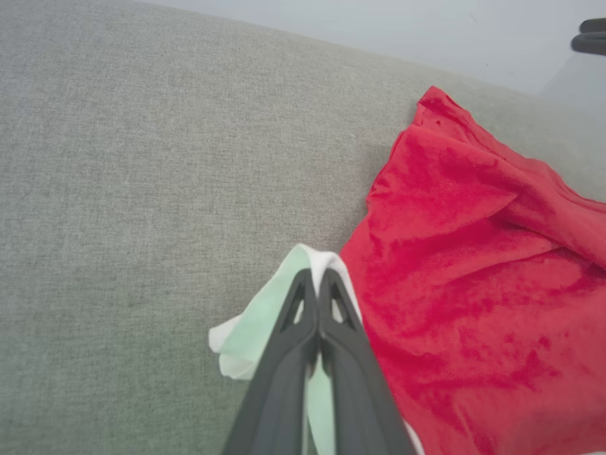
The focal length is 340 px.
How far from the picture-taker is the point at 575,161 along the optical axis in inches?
13.21

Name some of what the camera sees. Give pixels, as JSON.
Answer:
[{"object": "sleeve", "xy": [241, 341]}]

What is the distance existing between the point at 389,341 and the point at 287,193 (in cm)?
10.9

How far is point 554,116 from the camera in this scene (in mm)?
390

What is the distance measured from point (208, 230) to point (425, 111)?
0.222 meters

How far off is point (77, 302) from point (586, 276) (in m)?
0.335

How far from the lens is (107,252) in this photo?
179mm

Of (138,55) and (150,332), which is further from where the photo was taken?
(138,55)

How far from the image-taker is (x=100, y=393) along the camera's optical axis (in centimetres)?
15.1

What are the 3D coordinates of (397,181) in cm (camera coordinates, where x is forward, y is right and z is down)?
(22.8, 6.5, -3.2)

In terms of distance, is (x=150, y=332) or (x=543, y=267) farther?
(x=543, y=267)

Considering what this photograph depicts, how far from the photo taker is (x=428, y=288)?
199 mm

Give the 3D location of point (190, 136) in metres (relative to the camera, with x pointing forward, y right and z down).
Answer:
(0.232, -0.075, -0.062)

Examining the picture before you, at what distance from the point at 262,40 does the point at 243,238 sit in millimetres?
233

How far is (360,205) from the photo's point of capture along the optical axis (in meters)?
0.228

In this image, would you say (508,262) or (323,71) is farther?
(323,71)

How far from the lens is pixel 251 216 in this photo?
20.7 centimetres

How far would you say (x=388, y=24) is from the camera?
51.9cm
